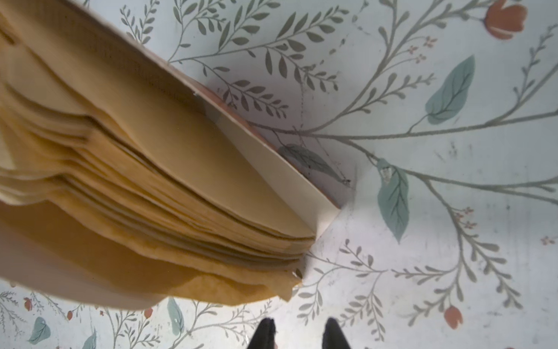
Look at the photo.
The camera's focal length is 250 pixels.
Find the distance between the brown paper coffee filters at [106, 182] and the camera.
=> 76 mm
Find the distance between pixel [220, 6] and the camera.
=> 159 mm
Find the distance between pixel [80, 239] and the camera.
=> 77 mm
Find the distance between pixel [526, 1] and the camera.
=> 104 mm
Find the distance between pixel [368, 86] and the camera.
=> 129 mm
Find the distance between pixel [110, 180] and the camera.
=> 75 mm
